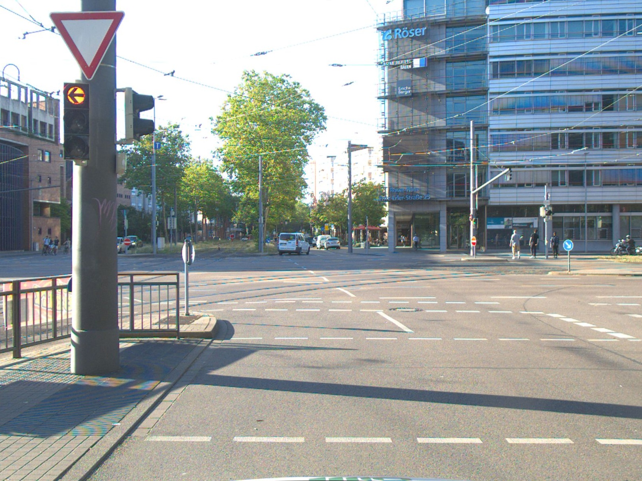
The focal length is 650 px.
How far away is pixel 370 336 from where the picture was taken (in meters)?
10.3

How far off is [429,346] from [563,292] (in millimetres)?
10527

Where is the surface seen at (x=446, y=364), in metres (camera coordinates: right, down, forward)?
(1.56, 1.47, 8.05)

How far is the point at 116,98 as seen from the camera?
745 cm

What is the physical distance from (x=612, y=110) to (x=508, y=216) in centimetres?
1306

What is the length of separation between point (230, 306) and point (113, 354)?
782 cm

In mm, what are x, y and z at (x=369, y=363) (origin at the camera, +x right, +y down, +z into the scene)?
(606, 1458, 8064)

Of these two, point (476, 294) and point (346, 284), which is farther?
point (346, 284)

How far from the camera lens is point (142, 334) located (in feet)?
33.0

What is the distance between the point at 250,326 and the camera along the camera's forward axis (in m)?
11.4

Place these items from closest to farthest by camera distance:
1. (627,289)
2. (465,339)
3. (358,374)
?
(358,374)
(465,339)
(627,289)

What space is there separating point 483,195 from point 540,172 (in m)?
5.63

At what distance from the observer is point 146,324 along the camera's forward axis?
35.2ft

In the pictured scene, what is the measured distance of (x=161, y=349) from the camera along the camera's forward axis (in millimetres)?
8918

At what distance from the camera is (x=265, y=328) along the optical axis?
36.4ft

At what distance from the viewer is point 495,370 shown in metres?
7.72

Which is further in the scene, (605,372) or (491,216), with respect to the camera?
(491,216)

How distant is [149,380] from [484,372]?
3802mm

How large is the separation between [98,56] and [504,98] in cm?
5742

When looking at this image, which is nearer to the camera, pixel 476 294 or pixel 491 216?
pixel 476 294

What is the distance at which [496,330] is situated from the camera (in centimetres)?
1117

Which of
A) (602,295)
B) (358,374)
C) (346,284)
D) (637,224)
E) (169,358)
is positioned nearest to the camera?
(358,374)

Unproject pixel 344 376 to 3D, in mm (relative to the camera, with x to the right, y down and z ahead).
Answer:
(272, 1478, 7359)
